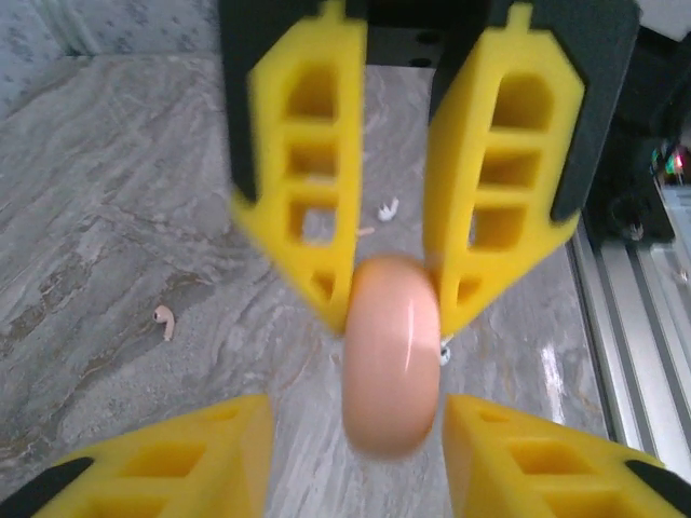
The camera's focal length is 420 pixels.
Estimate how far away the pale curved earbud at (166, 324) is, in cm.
38.2
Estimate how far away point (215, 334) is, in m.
0.364
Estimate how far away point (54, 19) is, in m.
0.657
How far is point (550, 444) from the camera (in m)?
0.067
